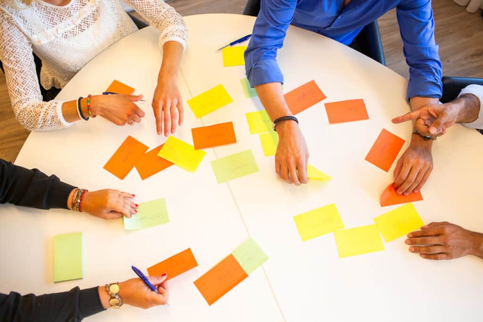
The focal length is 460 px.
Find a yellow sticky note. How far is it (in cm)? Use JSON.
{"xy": [318, 222], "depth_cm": 125.2}
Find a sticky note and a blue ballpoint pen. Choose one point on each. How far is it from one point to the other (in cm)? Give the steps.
Sticky note: at (220, 279), depth ~ 118.8 cm
Blue ballpoint pen: at (236, 42), depth ~ 158.1 cm
Difference across the image ~ 72.1 cm
Depth difference = 158.1 - 118.8 = 39.3 cm
Straight-line distance = sqrt(difference across the image**2 + depth difference**2) = sqrt(72.1**2 + 39.3**2) = 82.1 cm
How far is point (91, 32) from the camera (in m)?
1.549
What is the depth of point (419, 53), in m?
1.448
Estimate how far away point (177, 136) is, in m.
1.399
